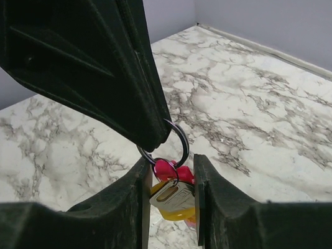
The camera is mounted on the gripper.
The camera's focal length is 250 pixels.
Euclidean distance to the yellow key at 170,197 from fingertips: 0.024 m
